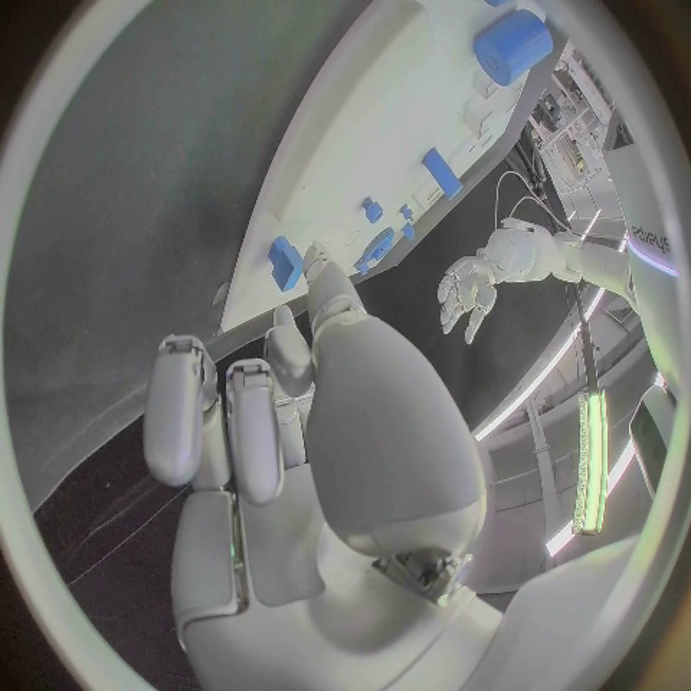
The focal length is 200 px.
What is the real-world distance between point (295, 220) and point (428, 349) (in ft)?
4.012

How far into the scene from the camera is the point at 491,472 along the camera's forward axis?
81.97 inches

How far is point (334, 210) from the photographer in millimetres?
121

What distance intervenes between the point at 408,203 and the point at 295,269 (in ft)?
0.722

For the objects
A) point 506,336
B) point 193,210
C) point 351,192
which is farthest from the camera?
point 506,336

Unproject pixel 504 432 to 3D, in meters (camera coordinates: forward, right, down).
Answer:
(2.216, 2.543, 1.079)

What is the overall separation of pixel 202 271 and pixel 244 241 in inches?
1.19

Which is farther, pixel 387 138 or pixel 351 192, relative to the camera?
pixel 351 192

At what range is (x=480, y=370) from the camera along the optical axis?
1080 mm

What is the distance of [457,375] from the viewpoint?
113.8 cm

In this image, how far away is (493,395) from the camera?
1.075m

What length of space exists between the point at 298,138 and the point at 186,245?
6.9cm

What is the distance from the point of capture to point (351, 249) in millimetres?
251

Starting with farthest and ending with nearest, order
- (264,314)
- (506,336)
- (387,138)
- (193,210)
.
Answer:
(506,336) > (264,314) > (387,138) > (193,210)

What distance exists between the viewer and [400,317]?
1187mm

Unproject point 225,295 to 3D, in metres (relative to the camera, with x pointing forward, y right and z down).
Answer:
(0.136, -0.090, -0.031)

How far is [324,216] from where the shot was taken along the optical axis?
0.118 m

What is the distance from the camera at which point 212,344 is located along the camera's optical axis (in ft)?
0.578

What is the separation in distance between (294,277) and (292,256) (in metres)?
0.011

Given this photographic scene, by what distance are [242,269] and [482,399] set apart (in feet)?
4.890

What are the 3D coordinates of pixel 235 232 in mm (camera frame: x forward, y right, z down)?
(97, -61, -53)

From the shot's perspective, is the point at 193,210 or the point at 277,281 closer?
the point at 193,210

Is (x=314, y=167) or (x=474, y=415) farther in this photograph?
(x=474, y=415)
